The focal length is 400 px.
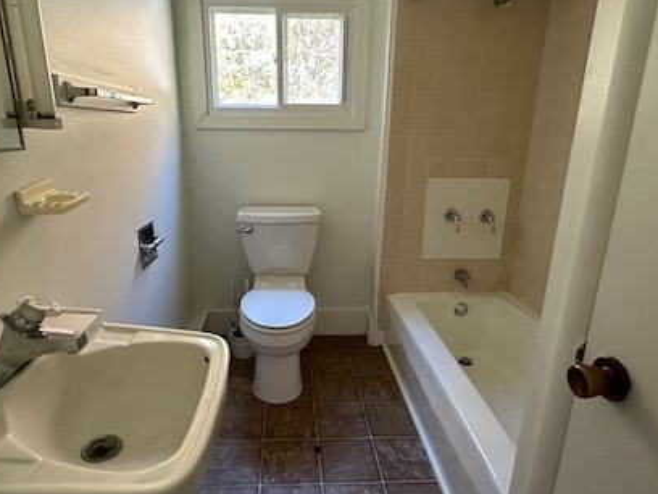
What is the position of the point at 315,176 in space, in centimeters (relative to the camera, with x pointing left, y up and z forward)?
(8, 40, 228)

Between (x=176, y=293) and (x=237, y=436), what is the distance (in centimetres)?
77

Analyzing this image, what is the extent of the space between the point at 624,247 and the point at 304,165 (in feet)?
5.87

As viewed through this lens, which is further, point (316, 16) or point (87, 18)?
point (316, 16)

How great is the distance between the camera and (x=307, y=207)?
2.29 metres

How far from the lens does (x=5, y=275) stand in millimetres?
811

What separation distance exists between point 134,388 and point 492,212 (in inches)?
75.5

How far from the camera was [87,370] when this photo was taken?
849mm

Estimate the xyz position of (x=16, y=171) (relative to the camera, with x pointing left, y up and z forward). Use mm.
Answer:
(674, 162, 844)

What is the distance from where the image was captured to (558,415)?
79 cm

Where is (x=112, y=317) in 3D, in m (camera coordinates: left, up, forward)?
(0.72, -0.23, 1.31)

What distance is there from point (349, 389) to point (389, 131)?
4.31 ft

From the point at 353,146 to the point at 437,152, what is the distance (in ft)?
1.50

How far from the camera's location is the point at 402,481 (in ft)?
5.03

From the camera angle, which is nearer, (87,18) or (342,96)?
(87,18)

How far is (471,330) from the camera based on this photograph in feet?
7.32

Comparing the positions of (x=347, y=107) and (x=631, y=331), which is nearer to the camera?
(x=631, y=331)

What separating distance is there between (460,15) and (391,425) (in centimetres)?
193

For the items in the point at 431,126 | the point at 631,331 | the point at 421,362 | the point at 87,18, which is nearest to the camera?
the point at 631,331

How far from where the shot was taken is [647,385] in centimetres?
60

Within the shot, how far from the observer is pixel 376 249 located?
2.31 metres

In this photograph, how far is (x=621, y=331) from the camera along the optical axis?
64 centimetres

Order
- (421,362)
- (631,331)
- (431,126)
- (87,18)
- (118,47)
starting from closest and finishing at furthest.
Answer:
(631,331)
(87,18)
(118,47)
(421,362)
(431,126)
